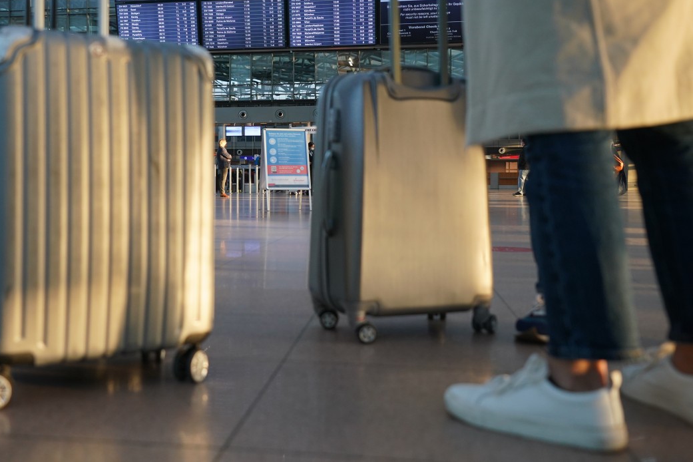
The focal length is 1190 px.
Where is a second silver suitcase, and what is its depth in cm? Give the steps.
Location: (84, 202)
Opposite edges: (81, 359), (91, 38)
Size in pixels = sqrt((91 - 81)**2 + (359 - 38)**2) = 321 px
True size ~ 55.1 cm
Distance from the camera = focal length * true size / size in pixels = 1190 * 55.1 / 321 = 204.3 cm
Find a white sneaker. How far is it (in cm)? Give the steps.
Location: (543, 409)
Opposite edges: (444, 394), (623, 421)
Size in pixels = sqrt((623 - 444)**2 + (421 - 394)**2) = 181 px
True size ~ 29.0 cm
Distance from the camera = focal length * true size / size in pixels = 1190 * 29.0 / 181 = 190.7 cm
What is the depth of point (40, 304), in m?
2.02
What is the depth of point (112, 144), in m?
2.06
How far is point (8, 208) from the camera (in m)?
1.99
